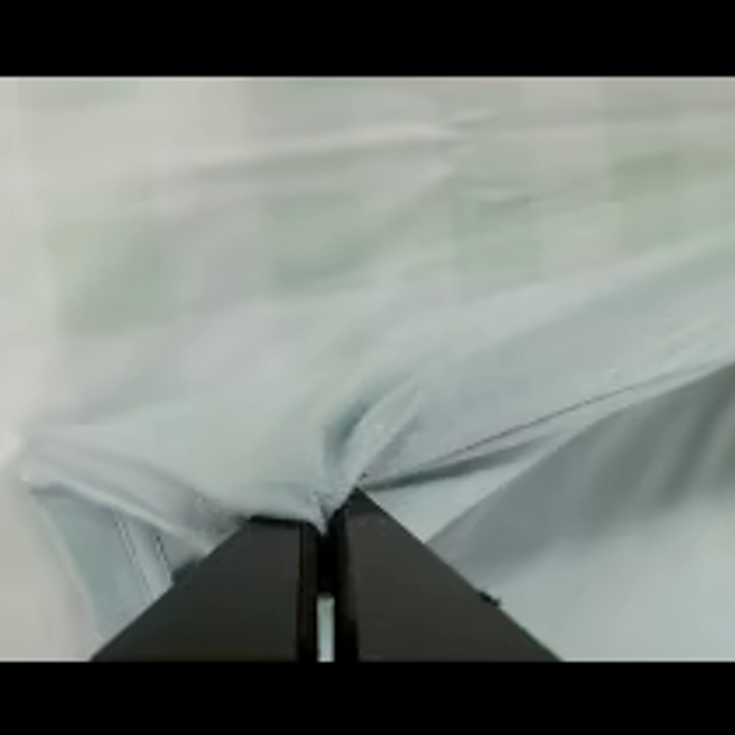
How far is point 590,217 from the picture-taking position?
0.366 m

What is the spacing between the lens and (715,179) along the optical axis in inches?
15.28

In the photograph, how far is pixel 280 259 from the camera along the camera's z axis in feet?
1.047

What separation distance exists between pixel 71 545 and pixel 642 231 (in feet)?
0.889

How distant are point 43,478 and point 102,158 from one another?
115 millimetres

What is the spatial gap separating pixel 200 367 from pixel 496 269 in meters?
0.129

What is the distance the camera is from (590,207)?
36.6cm

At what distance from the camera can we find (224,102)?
310 millimetres

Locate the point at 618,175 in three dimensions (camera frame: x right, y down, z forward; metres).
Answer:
(0.109, -0.083, 0.370)

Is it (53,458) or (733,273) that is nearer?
(53,458)

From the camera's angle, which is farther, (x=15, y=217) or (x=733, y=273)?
(x=733, y=273)

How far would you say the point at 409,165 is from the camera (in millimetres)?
336

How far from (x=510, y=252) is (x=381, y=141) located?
0.234 ft

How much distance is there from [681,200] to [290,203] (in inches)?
7.13

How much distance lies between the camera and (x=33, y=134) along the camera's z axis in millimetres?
287

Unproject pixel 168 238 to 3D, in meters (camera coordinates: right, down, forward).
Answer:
(-0.073, -0.047, 0.305)

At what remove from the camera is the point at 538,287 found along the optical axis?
360mm

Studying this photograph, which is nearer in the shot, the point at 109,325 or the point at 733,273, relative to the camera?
the point at 109,325

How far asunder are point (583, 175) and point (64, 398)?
23.2 cm

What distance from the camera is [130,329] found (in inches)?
11.84

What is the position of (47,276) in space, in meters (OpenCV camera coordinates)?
(-0.113, -0.032, 0.291)
